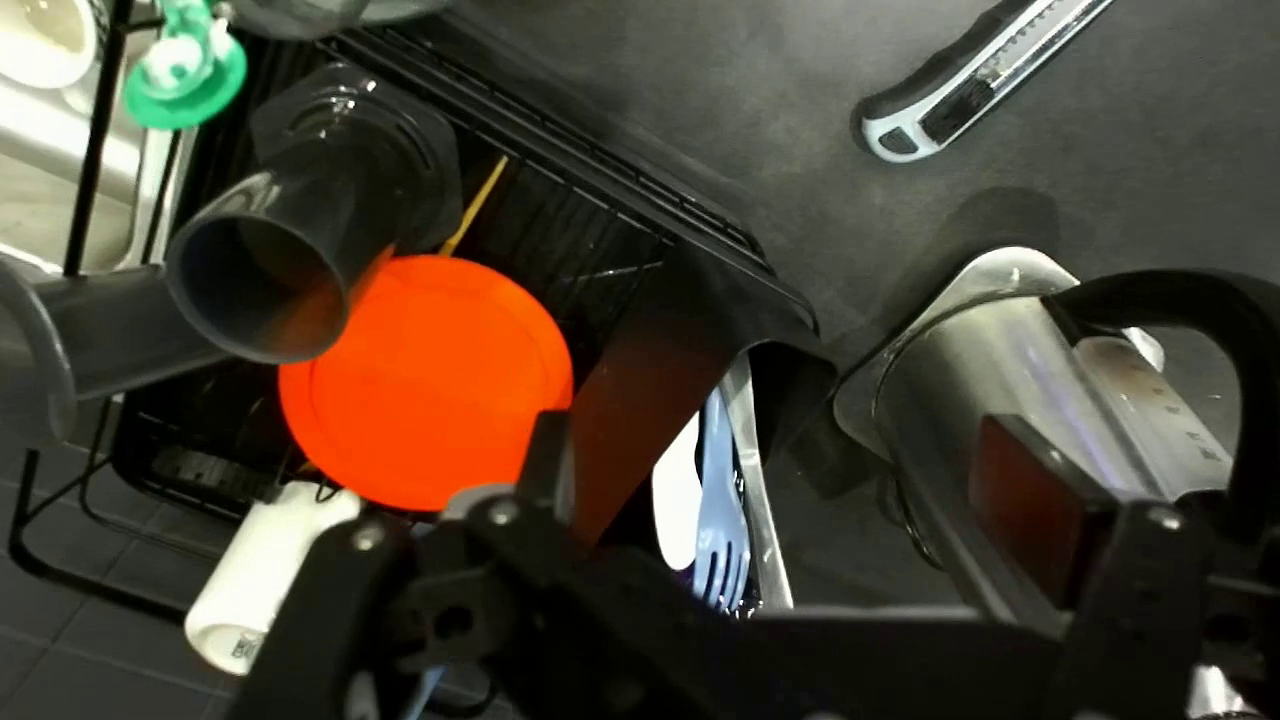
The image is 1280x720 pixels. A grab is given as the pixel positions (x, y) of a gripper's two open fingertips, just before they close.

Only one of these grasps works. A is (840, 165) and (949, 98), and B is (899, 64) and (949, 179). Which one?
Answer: B

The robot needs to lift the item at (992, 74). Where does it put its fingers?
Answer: [[923, 64], [946, 164]]

